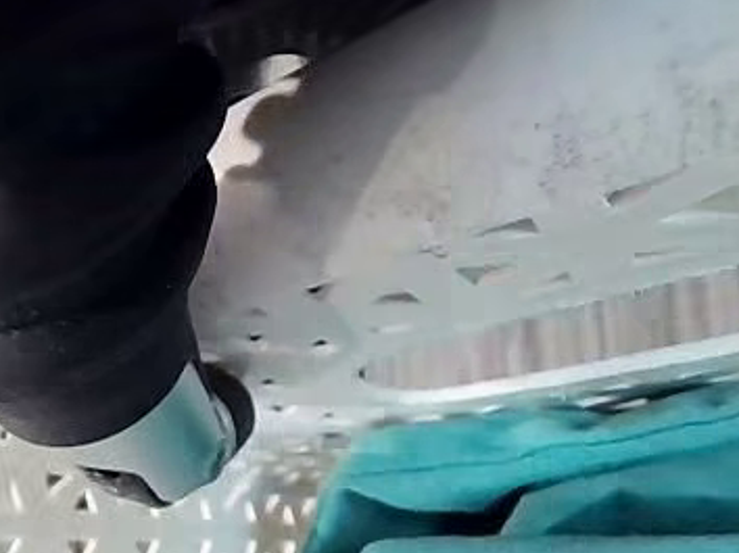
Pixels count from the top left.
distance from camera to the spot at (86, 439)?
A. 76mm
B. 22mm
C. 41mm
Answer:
A
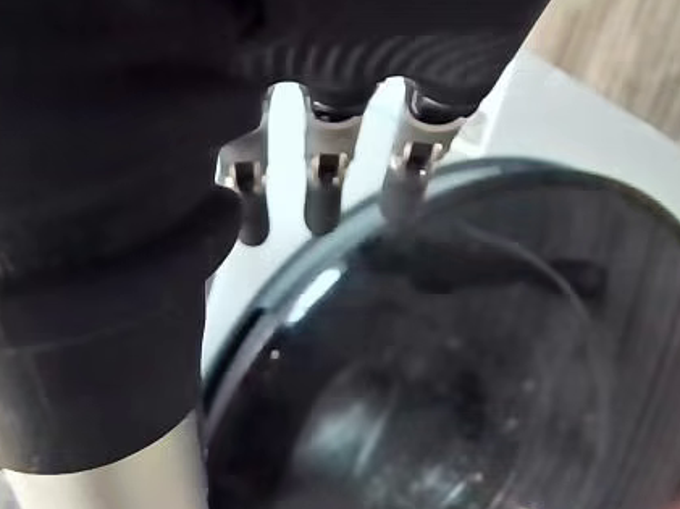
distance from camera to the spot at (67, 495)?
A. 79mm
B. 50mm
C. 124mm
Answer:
A
